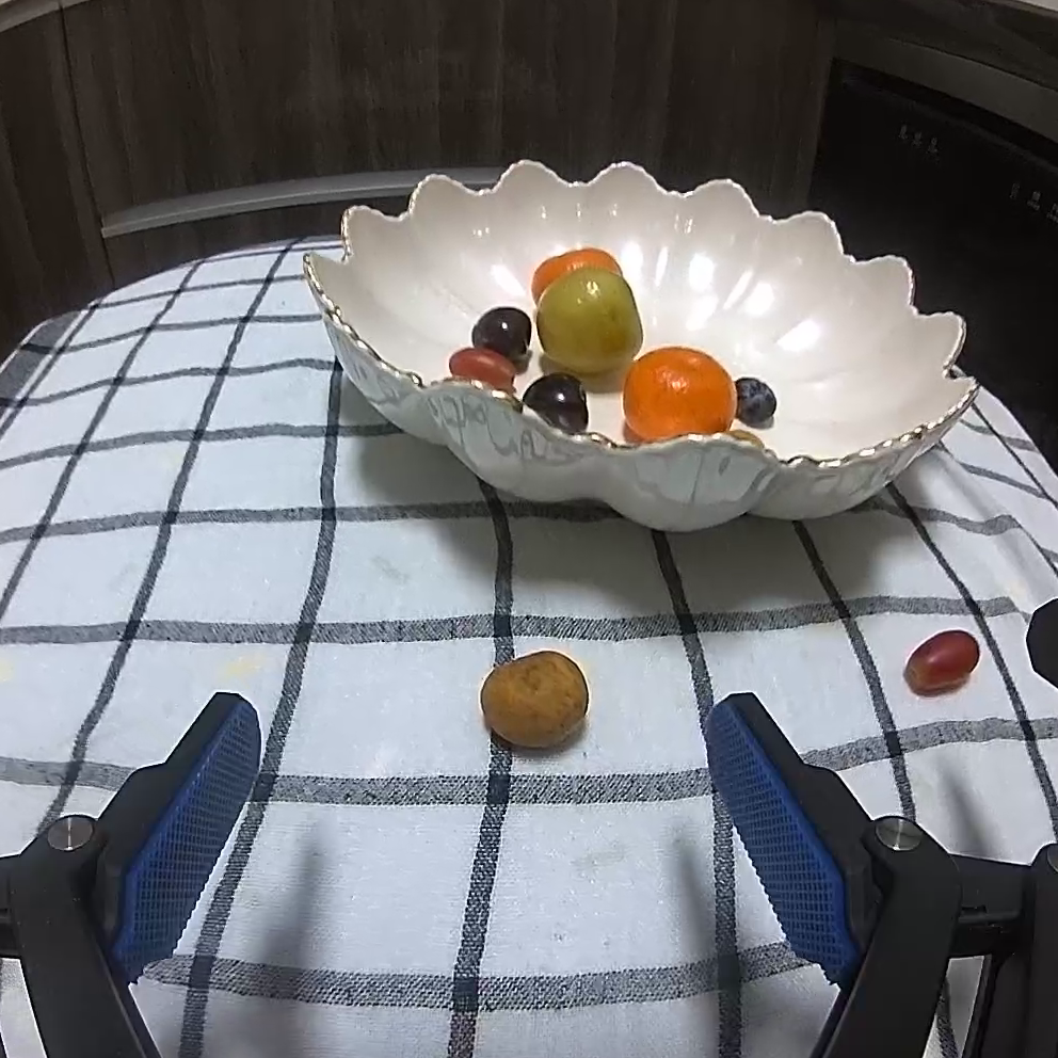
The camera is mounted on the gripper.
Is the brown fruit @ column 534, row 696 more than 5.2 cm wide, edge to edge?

Nope.

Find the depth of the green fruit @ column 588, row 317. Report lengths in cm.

Approx. 25.9 cm.

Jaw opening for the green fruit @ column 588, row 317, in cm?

Approx. 4.3 cm.

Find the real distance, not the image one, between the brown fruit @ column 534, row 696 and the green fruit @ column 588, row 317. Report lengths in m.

Approx. 0.166 m.

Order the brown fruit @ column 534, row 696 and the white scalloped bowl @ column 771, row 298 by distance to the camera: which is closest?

The brown fruit.

